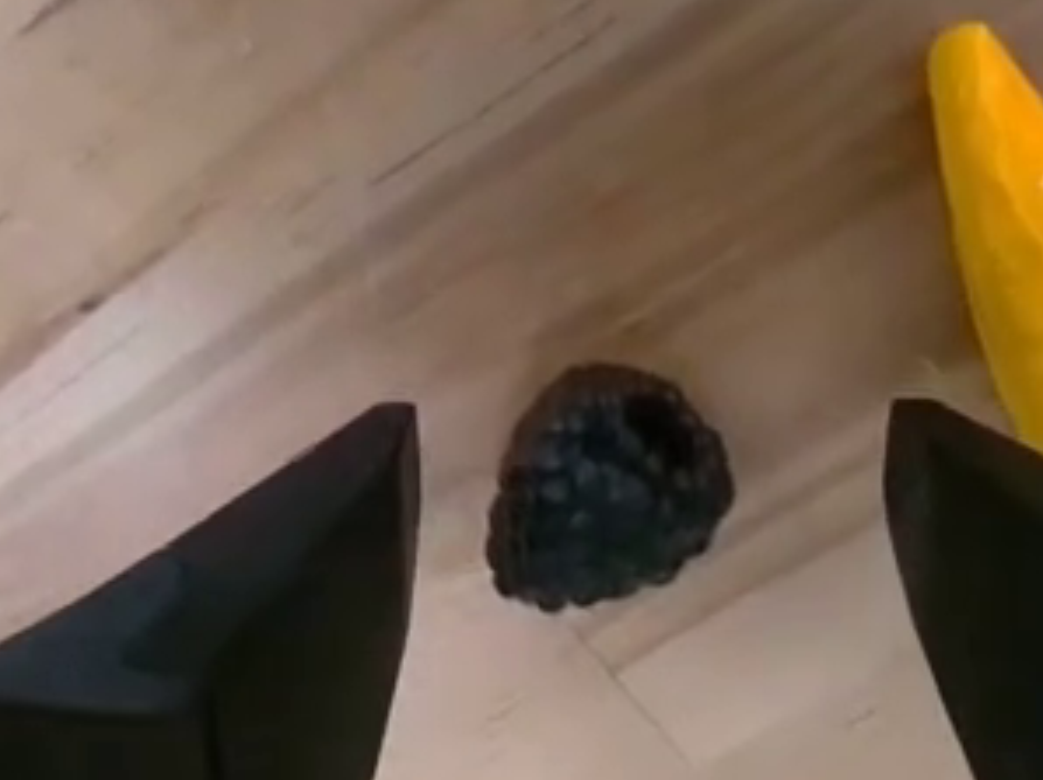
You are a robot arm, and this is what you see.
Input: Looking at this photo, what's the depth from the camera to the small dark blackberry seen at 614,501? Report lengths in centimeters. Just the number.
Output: 11.0
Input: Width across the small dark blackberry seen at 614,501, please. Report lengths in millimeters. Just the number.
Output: 22
